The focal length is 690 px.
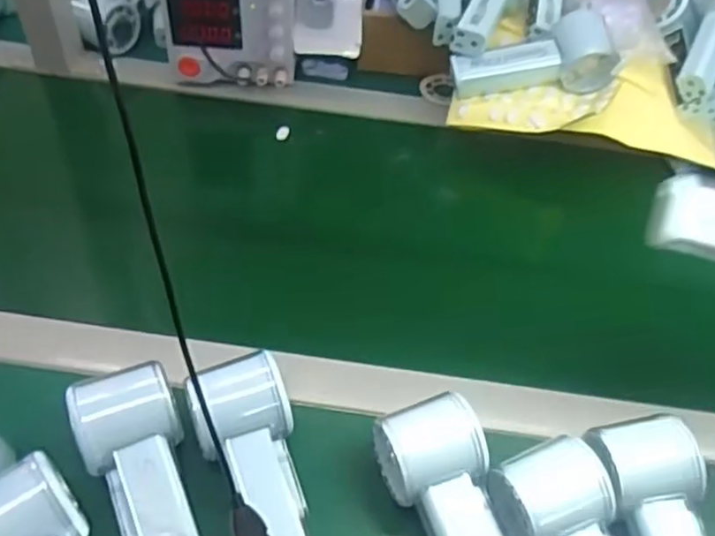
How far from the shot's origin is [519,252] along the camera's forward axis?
0.646 meters

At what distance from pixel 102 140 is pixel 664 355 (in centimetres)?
65.6

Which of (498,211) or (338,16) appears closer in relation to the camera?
(498,211)

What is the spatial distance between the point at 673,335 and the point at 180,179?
1.906 ft

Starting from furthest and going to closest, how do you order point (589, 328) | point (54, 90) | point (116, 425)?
1. point (54, 90)
2. point (589, 328)
3. point (116, 425)

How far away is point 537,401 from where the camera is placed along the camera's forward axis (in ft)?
1.572

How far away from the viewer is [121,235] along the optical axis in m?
0.895

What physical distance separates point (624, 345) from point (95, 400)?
1.425 feet

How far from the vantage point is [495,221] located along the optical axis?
2.145 feet

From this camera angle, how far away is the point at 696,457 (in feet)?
1.371

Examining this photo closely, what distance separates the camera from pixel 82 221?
89.0 centimetres

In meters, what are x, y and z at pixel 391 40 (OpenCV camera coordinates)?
(0.038, -0.258, 0.768)

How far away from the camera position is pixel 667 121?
0.677 meters

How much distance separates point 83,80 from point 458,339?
50.0 centimetres

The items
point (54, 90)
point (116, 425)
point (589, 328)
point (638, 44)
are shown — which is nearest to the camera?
point (116, 425)

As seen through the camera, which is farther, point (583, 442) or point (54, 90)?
point (54, 90)

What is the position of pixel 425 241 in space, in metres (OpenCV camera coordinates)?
(0.066, -0.026, 0.663)

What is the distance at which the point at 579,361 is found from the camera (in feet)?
2.028

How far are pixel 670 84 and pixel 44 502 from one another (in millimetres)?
676

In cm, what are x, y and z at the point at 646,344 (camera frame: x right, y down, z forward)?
(25.2, 6.7, 59.2)

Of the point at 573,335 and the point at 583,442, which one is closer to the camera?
the point at 583,442

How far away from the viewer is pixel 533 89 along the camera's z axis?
665 mm

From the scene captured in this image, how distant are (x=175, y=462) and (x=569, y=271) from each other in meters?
0.390
